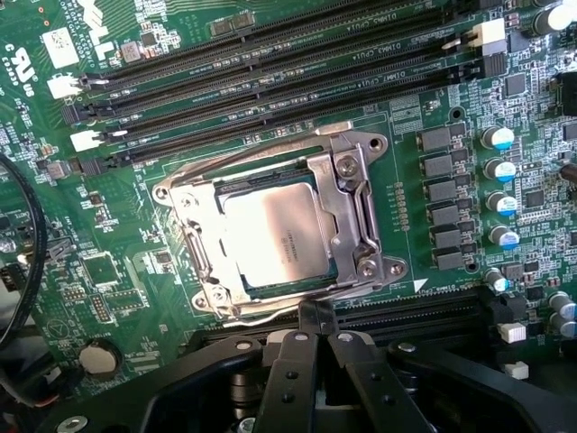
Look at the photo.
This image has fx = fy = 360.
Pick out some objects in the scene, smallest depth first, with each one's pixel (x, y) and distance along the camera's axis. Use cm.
white plastic connector: [486, 32]; 10.9 cm
silver cylindrical capacitor: [558, 18]; 11.5 cm
black RAM slot: [432, 19]; 12.3 cm
silver cylindrical capacitor: [499, 138]; 12.9 cm
white plastic connector: [61, 87]; 12.9 cm
black RAM slot: [246, 39]; 13.2 cm
silver cylindrical capacitor: [499, 170]; 13.2 cm
black RAM slot: [325, 78]; 13.4 cm
white plastic connector: [86, 140]; 13.5 cm
silver cylindrical capacitor: [499, 202]; 13.6 cm
green motherboard: [101, 101]; 13.7 cm
black RAM slot: [330, 106]; 13.8 cm
silver cylindrical capacitor: [501, 235]; 14.1 cm
white plastic connector: [509, 333]; 14.2 cm
white plastic connector: [519, 370]; 14.8 cm
silver cylindrical capacitor: [494, 278]; 14.9 cm
silver CPU processor: [269, 228]; 15.0 cm

